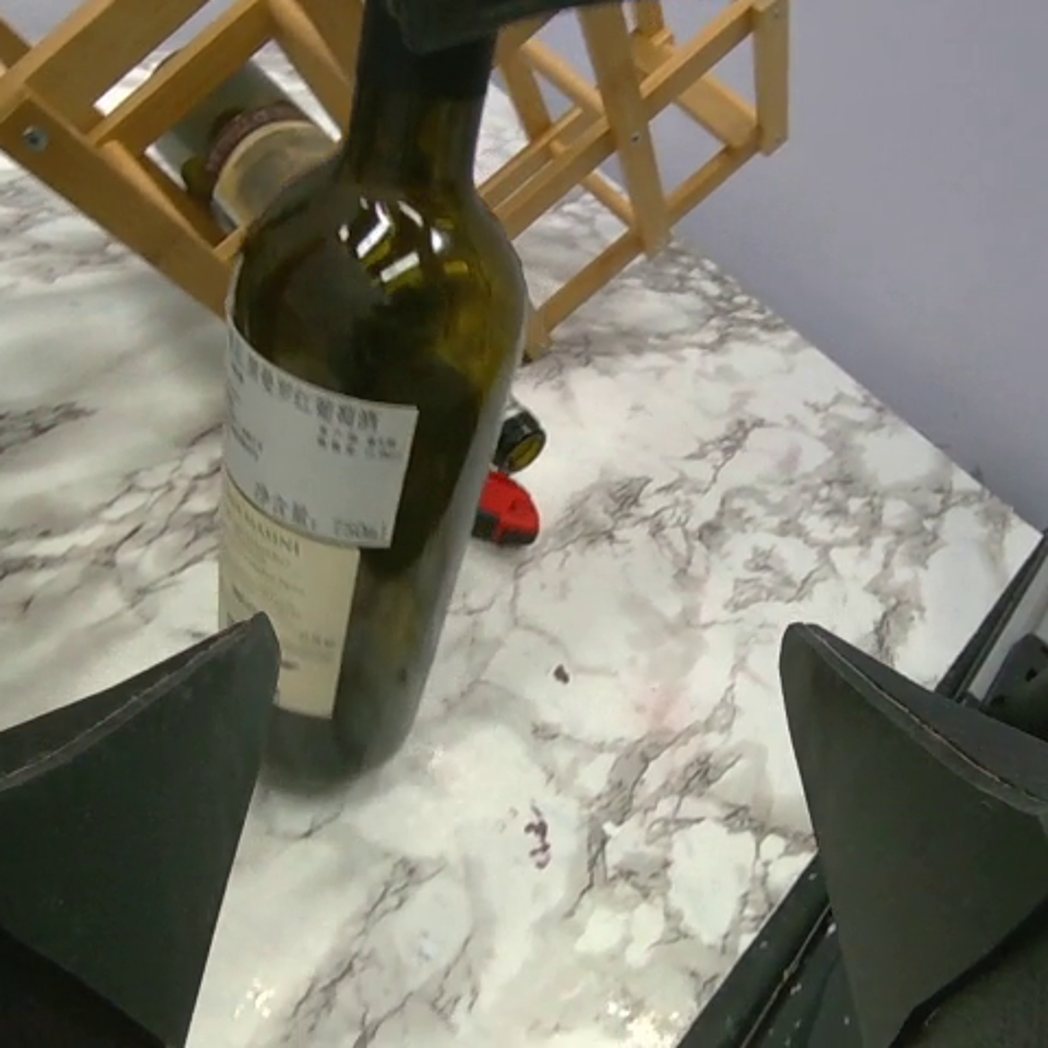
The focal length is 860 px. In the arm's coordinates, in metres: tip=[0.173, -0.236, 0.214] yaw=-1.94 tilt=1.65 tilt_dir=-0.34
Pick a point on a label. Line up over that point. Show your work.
Label: pixel (289, 577)
Spot straight below the gripper: (322, 993)
Offset right in the image ≈ -0.044 m
Offset up in the image ≈ 0.067 m
Image right, in the arm's axes = (cos(yaw), sin(yaw)) = (cos(-1.94), sin(-1.94)) = (-0.361, -0.933)
Image up, in the arm's axes = (-sin(yaw), cos(yaw)) = (0.933, -0.361)
Move = offset right × image right + offset up × image up = -0.044 × (-0.361, -0.933) + 0.067 × (0.933, -0.361) = (0.078, 0.017) m
Goal = tip + move = (0.173, -0.236) + (0.078, 0.017) = (0.251, -0.219) m
Distance to move = √(0.078² + 0.017²) = 0.080 m
Already lined up (within 0.02 m)? 0.080 ≥ 0.02, so no
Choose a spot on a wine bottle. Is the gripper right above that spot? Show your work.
Wine bottle: pixel (376, 295)
Spot straight below the gripper: (322, 993)
Offset right in the image ≈ -0.041 m, after correcting for the viewing angle (in raw pixels, the point is right of the landing spot)
Offset up in the image ≈ 0.078 m
Image right, in the arm's axes = (cos(yaw), sin(yaw)) = (cos(-1.94), sin(-1.94)) = (-0.361, -0.933)
Image up, in the arm's axes = (-sin(yaw), cos(yaw)) = (0.933, -0.361)
Move = offset right × image right + offset up × image up = -0.041 × (-0.361, -0.933) + 0.078 × (0.933, -0.361) = (0.088, 0.010) m
Goal = tip + move = (0.173, -0.236) + (0.088, 0.010) = (0.261, -0.226) m
Distance to move = √(0.088² + 0.010²) = 0.089 m
Lined up (within 0.02 m)? 0.089 ≥ 0.02, so no
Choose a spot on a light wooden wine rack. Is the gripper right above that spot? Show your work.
Light wooden wine rack: pixel (38, 88)
Spot straight below the gripper: (322, 993)
Offset right in the image ≈ -0.157 m
Offset up in the image ≈ 0.193 m
Image right, in the arm's axes = (cos(yaw), sin(yaw)) = (cos(-1.94), sin(-1.94)) = (-0.361, -0.933)
Image up, in the arm's axes = (-sin(yaw), cos(yaw)) = (0.933, -0.361)
Move = offset right × image right + offset up × image up = -0.157 × (-0.361, -0.933) + 0.193 × (0.933, -0.361) = (0.237, 0.077) m
Goal = tip + move = (0.173, -0.236) + (0.237, 0.077) = (0.410, -0.159) m
Distance to move = √(0.237² + 0.077²) = 0.249 m
Lined up (within 0.02 m)? 0.249 ≥ 0.02, so no
